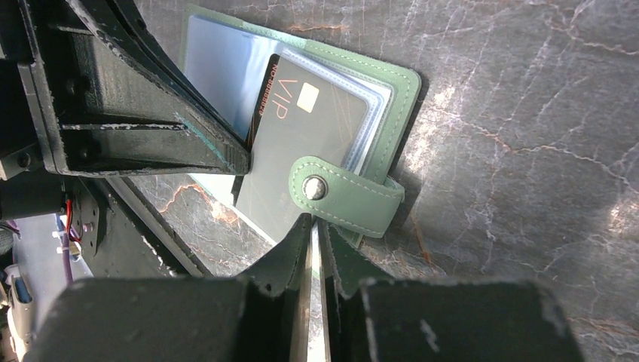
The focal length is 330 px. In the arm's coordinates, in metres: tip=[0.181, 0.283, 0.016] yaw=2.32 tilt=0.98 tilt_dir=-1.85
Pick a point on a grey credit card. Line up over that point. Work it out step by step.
Grey credit card: at (309, 115)
Going straight down, the gripper lands at: (327, 216)
Gap right in the image ≈ -0.002 m
Gap up in the image ≈ 0.047 m
Image right, in the arm's axes = (cos(yaw), sin(yaw)) = (cos(2.32), sin(2.32)) = (-0.681, 0.732)
Image up, in the arm's axes = (-sin(yaw), cos(yaw)) = (-0.732, -0.681)
Move = gap right · image right + gap up · image up = -0.002 · (-0.681, 0.732) + 0.047 · (-0.732, -0.681) = (-0.033, -0.033) m
Goal = tip + move = (0.181, 0.283) + (-0.033, -0.033) = (0.148, 0.250) m
Distance to move = √((-0.033)² + (-0.033)²) = 0.047 m
Lined up already (within 0.02 m)? 0.047 ≥ 0.02, so no
